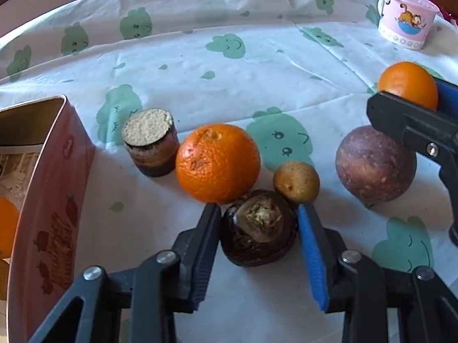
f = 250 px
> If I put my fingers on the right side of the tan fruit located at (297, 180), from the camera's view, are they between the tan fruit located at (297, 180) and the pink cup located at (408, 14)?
yes
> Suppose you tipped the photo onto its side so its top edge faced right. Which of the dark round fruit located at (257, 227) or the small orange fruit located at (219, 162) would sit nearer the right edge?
the small orange fruit
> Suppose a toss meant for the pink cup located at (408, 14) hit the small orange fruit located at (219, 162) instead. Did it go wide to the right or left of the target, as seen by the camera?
left
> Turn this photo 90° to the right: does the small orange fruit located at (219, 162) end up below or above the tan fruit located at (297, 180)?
above
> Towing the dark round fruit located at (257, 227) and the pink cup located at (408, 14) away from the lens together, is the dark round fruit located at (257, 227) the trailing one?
yes
